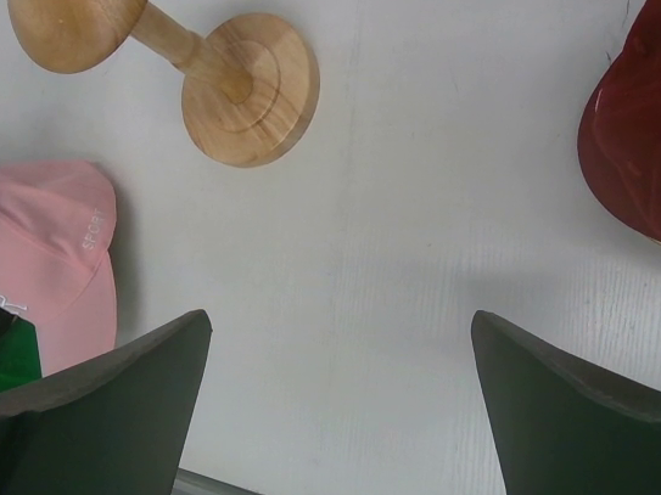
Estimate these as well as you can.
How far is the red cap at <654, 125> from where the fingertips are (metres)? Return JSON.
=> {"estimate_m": 0.156}
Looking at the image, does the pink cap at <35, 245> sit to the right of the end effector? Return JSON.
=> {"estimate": false}
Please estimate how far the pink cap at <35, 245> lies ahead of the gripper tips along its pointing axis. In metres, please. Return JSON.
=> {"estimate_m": 0.229}
